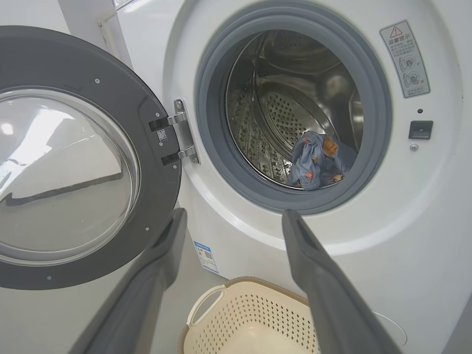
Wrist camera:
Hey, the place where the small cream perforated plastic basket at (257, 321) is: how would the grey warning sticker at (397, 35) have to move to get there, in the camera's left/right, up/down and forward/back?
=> left 0.105 meters, down 0.470 meters, forward 0.296 meters
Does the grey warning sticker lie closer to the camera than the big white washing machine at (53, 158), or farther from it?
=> closer
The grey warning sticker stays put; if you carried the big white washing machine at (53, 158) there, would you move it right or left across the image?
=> right
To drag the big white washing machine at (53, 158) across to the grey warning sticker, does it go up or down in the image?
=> up
